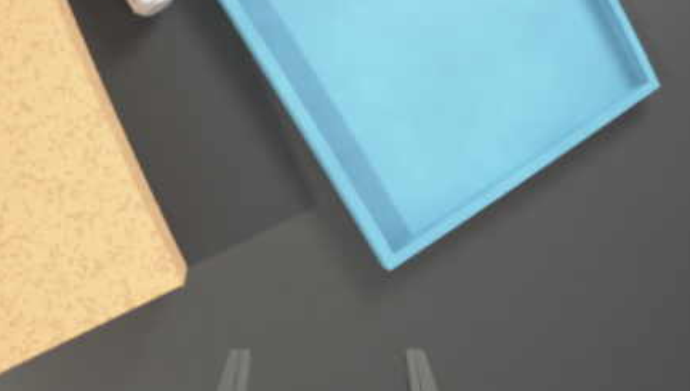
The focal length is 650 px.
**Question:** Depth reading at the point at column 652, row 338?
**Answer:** about 45.4 cm

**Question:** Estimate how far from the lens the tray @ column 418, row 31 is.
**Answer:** about 40.1 cm

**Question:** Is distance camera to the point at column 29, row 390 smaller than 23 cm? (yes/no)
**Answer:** no

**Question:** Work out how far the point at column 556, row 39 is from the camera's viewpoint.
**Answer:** about 42.2 cm

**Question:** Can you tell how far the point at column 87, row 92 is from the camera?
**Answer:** about 30.7 cm

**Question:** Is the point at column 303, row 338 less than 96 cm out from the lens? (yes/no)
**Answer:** yes

